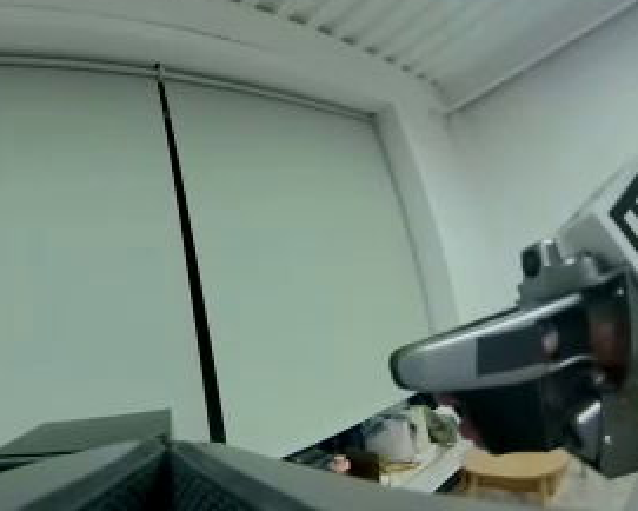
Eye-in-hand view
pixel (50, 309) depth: 99 cm.
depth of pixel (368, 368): 208 cm.
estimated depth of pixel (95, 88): 135 cm.
